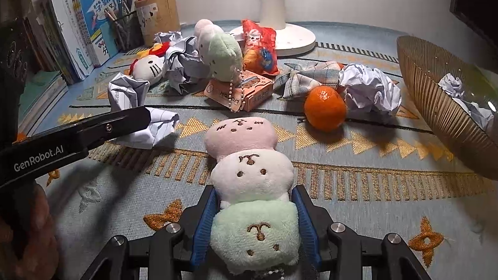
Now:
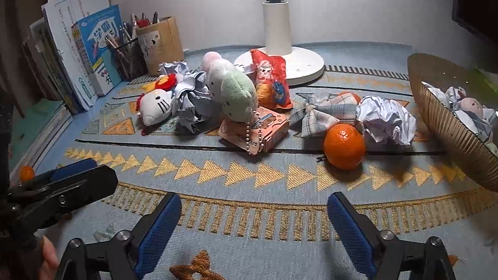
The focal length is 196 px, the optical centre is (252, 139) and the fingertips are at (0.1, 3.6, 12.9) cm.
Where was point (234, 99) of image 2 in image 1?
[219, 57]
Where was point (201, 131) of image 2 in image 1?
[189, 92]
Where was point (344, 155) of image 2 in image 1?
[324, 115]
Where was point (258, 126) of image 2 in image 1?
[242, 86]
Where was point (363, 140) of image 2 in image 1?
[344, 103]
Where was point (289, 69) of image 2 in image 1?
[280, 42]
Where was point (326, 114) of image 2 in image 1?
[309, 78]
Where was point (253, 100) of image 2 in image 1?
[238, 60]
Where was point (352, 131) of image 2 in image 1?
[333, 93]
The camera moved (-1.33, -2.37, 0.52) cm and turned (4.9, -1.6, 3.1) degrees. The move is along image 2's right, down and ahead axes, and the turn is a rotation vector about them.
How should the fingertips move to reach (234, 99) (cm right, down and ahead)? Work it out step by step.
In image 1: (219, 57)
Lens distortion: too large to triangulate
Depth ~ 16.7 cm
Right of the camera = (x - centre x) * depth / focal length = (234 - 252) * 16.7 / 196 = -1.5 cm
Down from the camera = (y - centre y) * depth / focal length = (99 - 139) * 16.7 / 196 = -3.4 cm
Offset = (right, down, depth) - fingertips = (-1.5, -3.4, 16.7) - (0.1, 3.6, 12.9) = (-1.6, -7.0, 3.8) cm
Would closing now pinch that exact spot? no
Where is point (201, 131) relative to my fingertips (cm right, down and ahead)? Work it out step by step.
In image 1: (189, 92)
Lens distortion: too large to triangulate
Depth ~ 22.8 cm
Right of the camera ~ -6.1 cm
Down from the camera ~ -1.0 cm
Offset = (right, down, depth) - fingertips = (-6.1, -1.0, 22.8) - (0.1, 3.6, 12.9) = (-6.2, -4.6, 9.9) cm
Would closing now pinch that exact spot? no
